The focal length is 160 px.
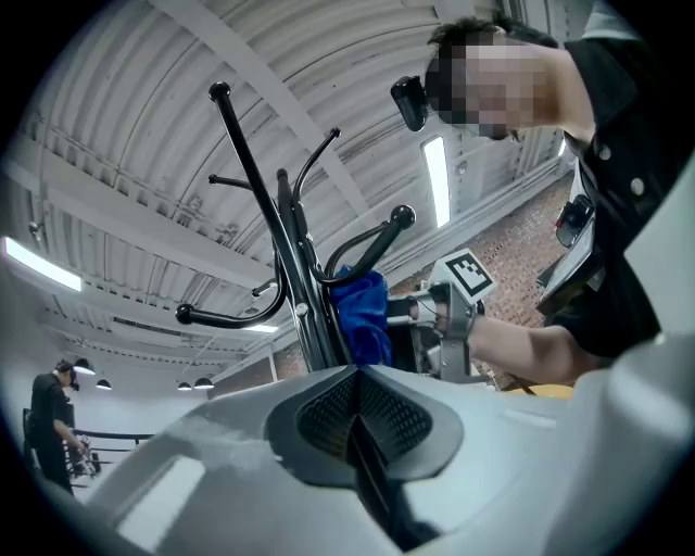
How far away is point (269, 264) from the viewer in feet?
7.226

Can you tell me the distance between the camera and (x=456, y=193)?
2.202m

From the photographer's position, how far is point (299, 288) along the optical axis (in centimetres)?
15.2

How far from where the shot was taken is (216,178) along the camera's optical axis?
25.1 cm

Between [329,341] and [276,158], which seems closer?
[329,341]

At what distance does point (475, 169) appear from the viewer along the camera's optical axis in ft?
5.538

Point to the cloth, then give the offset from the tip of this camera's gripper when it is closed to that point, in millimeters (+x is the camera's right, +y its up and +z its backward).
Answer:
[363, 314], offset (0, 25, -44)

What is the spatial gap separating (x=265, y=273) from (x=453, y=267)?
2338 millimetres

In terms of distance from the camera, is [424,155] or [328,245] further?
[328,245]

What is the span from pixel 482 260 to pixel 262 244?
3.313 metres

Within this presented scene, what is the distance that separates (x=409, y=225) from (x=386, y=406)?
0.135 metres

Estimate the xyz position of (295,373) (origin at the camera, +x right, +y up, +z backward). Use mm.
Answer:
(-1285, -1934, -3212)

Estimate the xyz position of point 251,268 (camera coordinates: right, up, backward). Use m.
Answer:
(-1.327, 0.203, -1.895)

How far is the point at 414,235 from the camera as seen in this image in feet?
9.116

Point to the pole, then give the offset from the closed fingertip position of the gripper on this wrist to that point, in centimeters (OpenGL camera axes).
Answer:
(283, 251), offset (-8.0, 8.7, -4.7)

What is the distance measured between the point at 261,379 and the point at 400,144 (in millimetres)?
5340

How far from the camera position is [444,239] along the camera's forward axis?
100.81 inches

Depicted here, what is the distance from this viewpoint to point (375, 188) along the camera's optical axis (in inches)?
71.65

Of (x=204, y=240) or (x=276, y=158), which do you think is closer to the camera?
(x=276, y=158)
